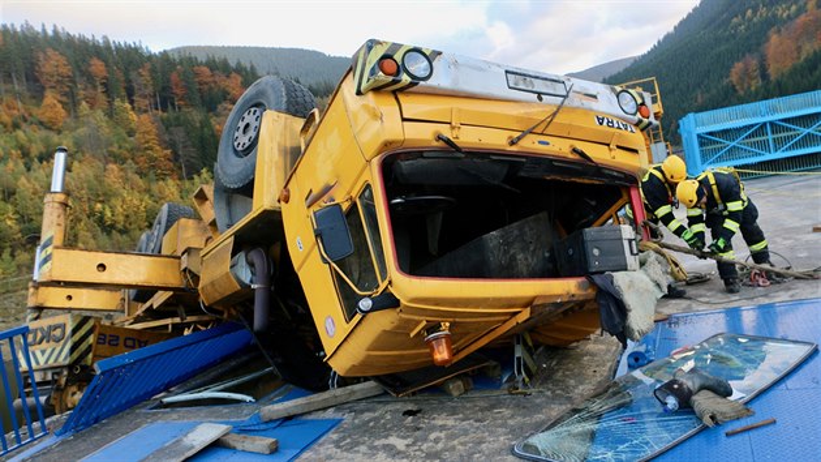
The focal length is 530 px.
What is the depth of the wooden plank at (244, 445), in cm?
307.1
